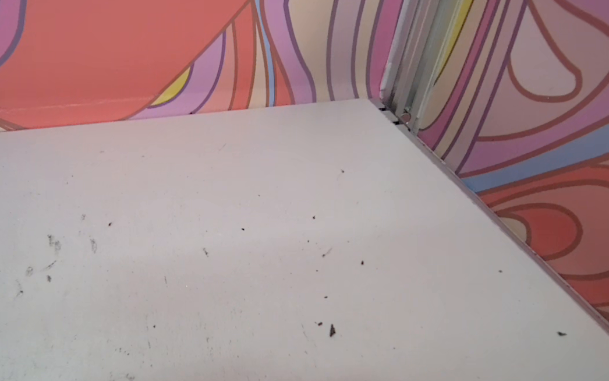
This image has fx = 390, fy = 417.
[request] Tell me the distance from the viewpoint to the point at (47, 333).
(A) 7 inches
(B) 4 inches
[reply] (A)
[request] Depth comparison between the point at (225, 217) and the point at (577, 221): which is farther?
(A) the point at (225, 217)
(B) the point at (577, 221)
[reply] (B)
[request] How far away from the viewer does the point at (212, 84) sit?
(A) 31 inches
(B) 16 inches
[reply] (B)
[request] How far would I have to move to get from the point at (47, 333) to the point at (212, 84) in a straight line?
(A) 8 inches
(B) 12 inches
[reply] (B)
[request] How far does the point at (261, 317) lie from the point of view of this shot?
(A) 18 inches
(B) 39 inches
(C) 9 inches
[reply] (C)
[request] So how far away from us is the point at (191, 230) in this picture?
(A) 18 inches
(B) 10 inches
(C) 30 inches
[reply] (B)
[request] How far back from the lens is the point at (213, 268)?
(A) 9 inches
(B) 6 inches
[reply] (A)
